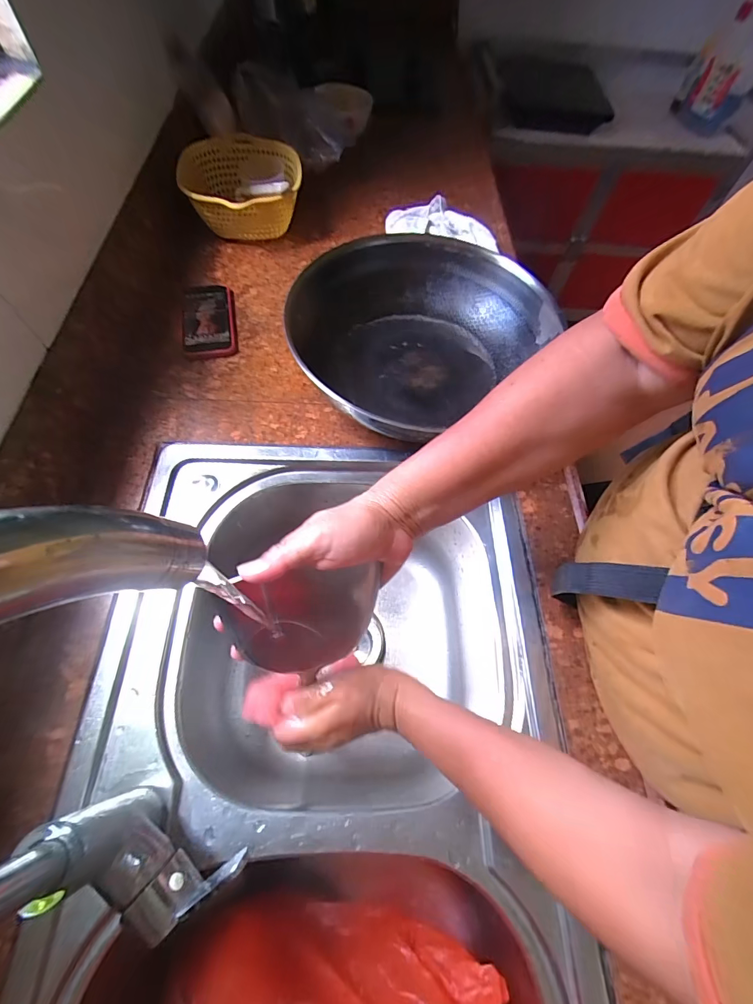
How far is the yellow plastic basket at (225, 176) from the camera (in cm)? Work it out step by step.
Edges: (175, 179), (302, 179)
Physical size parallel to the image plane ~ 19.6 cm
Apparent size = 302 - 175 = 127 px
Focal length ~ 400 px
Distance from the camera = focal length * physical size / apparent size = 400 * 19.6 / 127 = 61.7 cm
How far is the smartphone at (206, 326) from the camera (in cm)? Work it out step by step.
Edges: (210, 285), (210, 358)
Physical size parallel to the image plane ~ 10.0 cm
Apparent size = 358 - 285 = 73 px
Distance from the camera = focal length * physical size / apparent size = 400 * 10.0 / 73 = 54.8 cm
